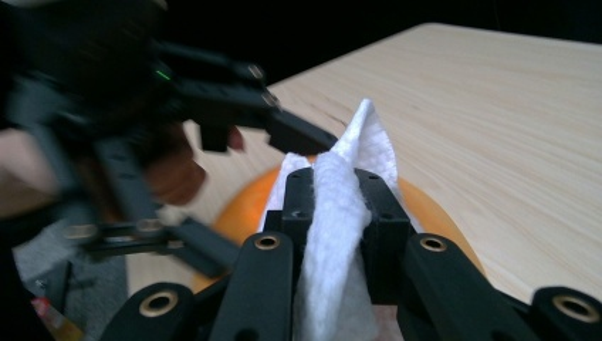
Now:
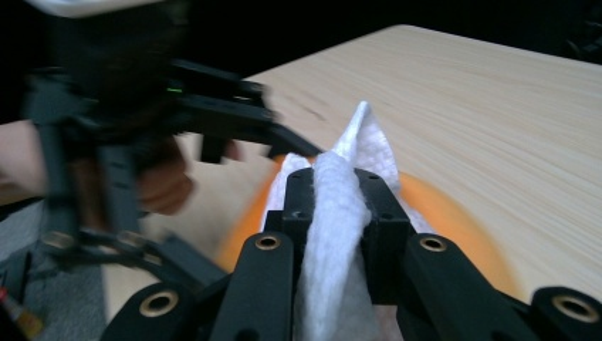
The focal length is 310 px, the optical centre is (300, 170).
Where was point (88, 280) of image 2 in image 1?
[122, 289]
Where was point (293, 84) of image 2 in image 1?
[315, 91]
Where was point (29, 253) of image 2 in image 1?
[69, 263]
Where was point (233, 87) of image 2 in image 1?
moved
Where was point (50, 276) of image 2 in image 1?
[88, 285]
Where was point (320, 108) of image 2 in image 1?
[343, 115]
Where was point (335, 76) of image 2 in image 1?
[359, 80]
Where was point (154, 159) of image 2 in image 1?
moved
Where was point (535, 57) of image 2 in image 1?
[584, 48]
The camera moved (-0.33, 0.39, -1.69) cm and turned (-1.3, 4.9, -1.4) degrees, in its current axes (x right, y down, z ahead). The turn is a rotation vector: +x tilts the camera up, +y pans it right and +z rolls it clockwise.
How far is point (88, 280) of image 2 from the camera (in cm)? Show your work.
Match in image 1: (122, 289)
Lens distortion: small
Corrected for the turn = (122, 289) rotated by (1.3, -4.9, 1.4) degrees = (84, 282)
Parallax in x = 84 − 88 = -4 px, too small to triangulate
Depth by eye ≈ 106.2 cm
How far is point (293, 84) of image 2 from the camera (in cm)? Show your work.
Match in image 1: (315, 91)
Lens distortion: small
Corrected for the turn = (315, 91) rotated by (1.3, -4.9, 1.4) degrees = (291, 84)
Parallax in x = 291 − 293 = -2 px, too small to triangulate
Depth by eye ≈ 47.1 cm
